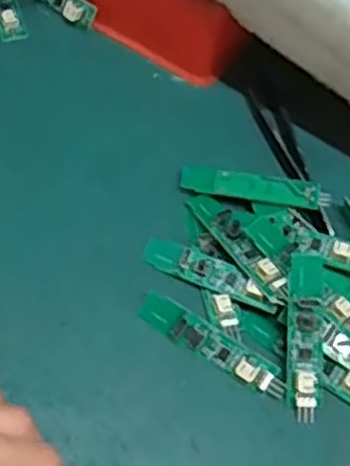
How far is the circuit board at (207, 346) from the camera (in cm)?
29.5
